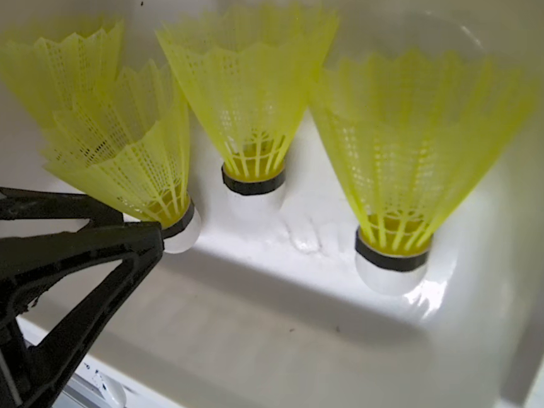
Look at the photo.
Is the point at (383, 121) or the point at (338, 310) the nearer one? Answer: the point at (383, 121)
Distance from the point at (383, 121) to the point at (365, 205)? Answer: 2.6 centimetres
How far does the point at (432, 350) lie from the point of view of this shot? Answer: 18.5 centimetres
Guess how far the point at (346, 224) is from the lens. Answer: 18.6 centimetres
